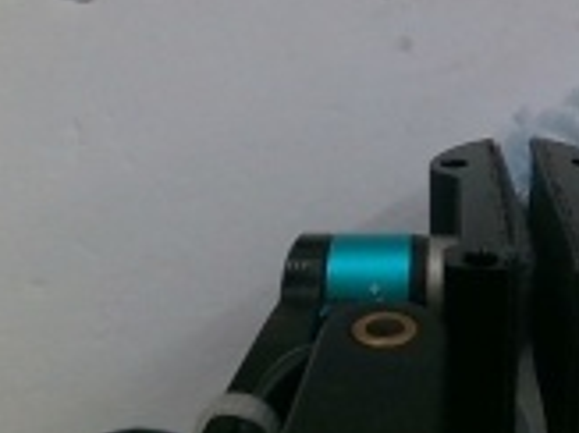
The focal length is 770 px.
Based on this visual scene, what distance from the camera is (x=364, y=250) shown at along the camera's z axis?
8.3cm

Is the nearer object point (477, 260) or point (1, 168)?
point (477, 260)

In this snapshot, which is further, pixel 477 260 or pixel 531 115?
pixel 531 115

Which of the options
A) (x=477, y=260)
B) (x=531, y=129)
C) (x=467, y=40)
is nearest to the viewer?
(x=477, y=260)

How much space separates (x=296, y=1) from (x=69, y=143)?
0.046m

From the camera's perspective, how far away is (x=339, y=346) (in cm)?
6.9

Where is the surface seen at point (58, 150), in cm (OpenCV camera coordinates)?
(-3.5, -1.1, 13.0)

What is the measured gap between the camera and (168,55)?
138 millimetres

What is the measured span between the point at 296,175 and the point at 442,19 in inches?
1.65

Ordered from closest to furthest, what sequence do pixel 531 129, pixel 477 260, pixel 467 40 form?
pixel 477 260, pixel 531 129, pixel 467 40

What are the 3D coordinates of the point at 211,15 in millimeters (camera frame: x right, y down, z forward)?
(-13, -36, 141)

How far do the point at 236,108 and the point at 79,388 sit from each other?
1.94 inches

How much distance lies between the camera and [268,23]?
0.457ft

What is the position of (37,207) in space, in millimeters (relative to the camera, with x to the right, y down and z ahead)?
(-37, -2, 125)

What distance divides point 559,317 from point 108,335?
2.51 inches

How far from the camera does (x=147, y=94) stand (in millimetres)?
134

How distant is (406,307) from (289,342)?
1.2 centimetres

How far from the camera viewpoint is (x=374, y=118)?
0.127 meters

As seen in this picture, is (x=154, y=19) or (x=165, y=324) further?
(x=154, y=19)

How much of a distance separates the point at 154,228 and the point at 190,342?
0.063 ft

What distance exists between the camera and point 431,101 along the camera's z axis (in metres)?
0.128

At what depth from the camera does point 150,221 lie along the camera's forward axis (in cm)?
12.2

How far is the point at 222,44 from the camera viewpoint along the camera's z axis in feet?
0.453
